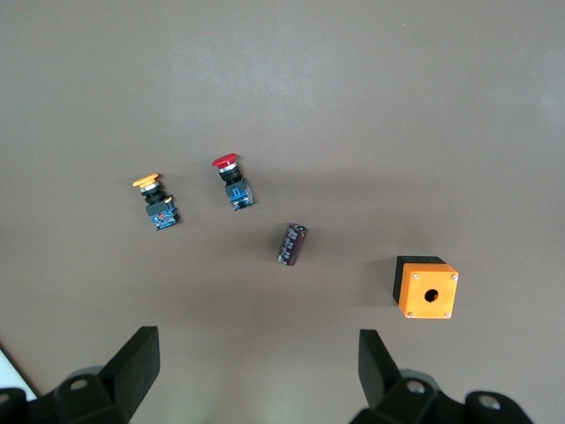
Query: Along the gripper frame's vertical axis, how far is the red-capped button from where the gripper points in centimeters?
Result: Target offset 9.8 centimetres up.
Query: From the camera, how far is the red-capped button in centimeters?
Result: Approximately 48.4 centimetres.
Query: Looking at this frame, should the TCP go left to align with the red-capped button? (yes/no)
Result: Yes
